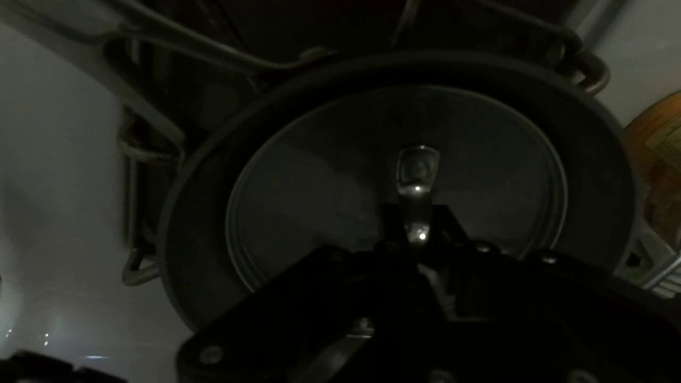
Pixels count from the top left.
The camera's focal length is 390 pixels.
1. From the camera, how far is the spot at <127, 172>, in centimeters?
23
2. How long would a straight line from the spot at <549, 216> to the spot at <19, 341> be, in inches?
14
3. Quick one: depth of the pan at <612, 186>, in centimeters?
16
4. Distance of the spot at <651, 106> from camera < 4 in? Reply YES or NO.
NO
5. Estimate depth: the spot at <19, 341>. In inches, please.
11
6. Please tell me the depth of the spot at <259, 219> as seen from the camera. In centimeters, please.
19
